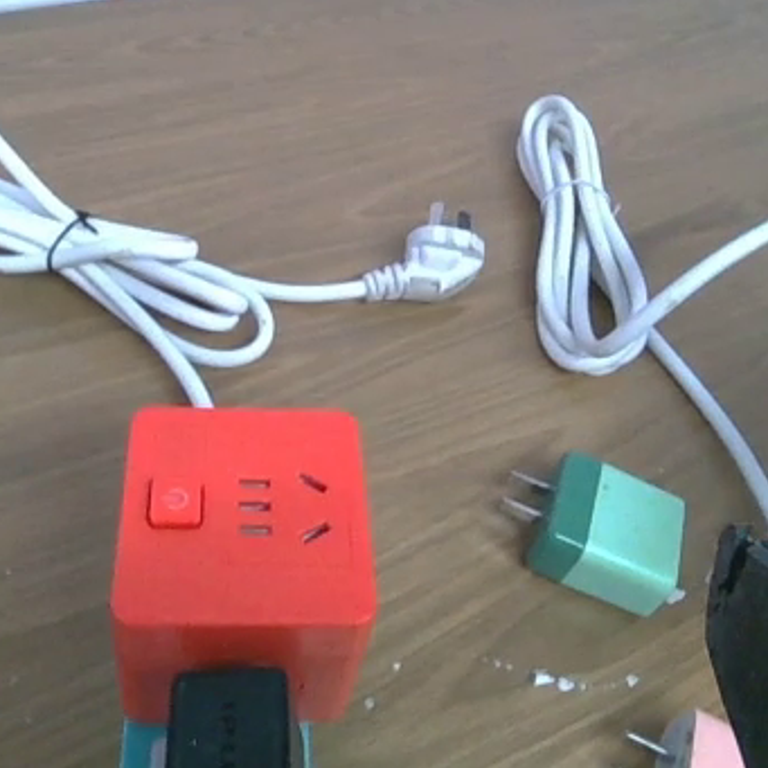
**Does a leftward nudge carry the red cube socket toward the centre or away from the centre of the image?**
Away from the centre.

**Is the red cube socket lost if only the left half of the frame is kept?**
No.

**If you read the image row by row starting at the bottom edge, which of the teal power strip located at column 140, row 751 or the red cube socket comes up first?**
The teal power strip.

